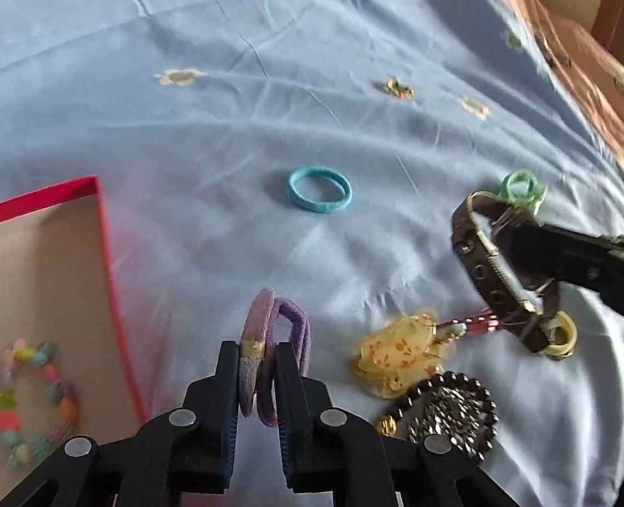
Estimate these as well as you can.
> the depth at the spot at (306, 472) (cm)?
Around 6.4cm.
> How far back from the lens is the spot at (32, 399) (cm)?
Maybe 11.1cm.
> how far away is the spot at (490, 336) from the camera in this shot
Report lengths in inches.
Depth: 7.0in.
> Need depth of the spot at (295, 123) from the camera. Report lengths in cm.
24.5cm, roughly.
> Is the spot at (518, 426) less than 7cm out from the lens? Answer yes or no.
No.
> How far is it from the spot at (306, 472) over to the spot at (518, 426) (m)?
It comes to 0.146m.
